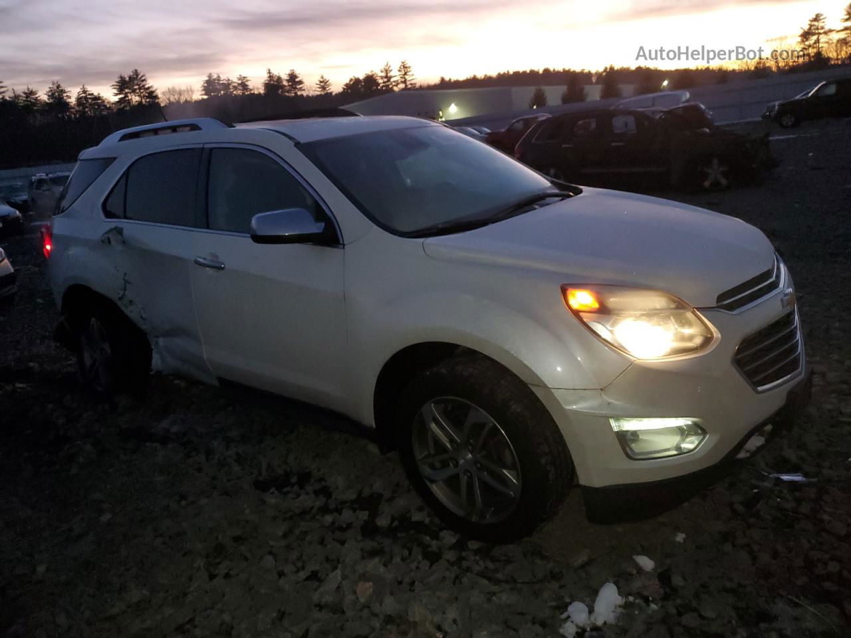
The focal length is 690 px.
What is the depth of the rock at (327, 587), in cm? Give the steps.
Endpoints: (340, 566), (316, 602)
Physical size ≈ 17.9 cm
Size in the image = √((340 - 316)² + (602 - 566)²) = 43 px
Depth = focal length × physical size / size in the image = 690 × 17.9 / 43 = 287.2 cm
